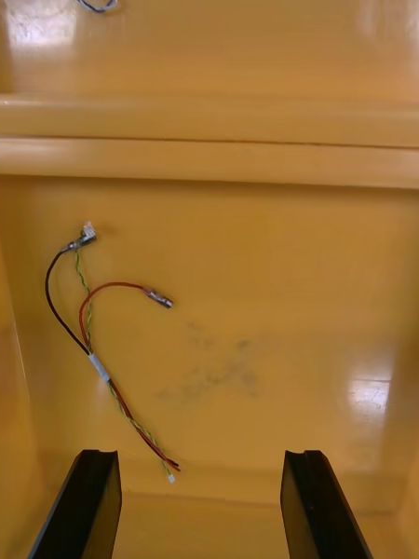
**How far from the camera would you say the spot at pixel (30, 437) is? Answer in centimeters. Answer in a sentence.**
The camera is separated from the spot at pixel (30, 437) by 28.7 cm.

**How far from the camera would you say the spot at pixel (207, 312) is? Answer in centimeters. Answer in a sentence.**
The camera is separated from the spot at pixel (207, 312) by 24.3 cm.

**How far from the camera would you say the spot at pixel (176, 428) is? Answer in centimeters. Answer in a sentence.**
The camera is separated from the spot at pixel (176, 428) by 28.0 cm.

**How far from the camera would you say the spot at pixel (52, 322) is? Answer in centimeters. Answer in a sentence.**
The camera is separated from the spot at pixel (52, 322) by 25.2 cm.

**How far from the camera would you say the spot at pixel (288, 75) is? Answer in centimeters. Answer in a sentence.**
The camera is separated from the spot at pixel (288, 75) by 19.2 cm.

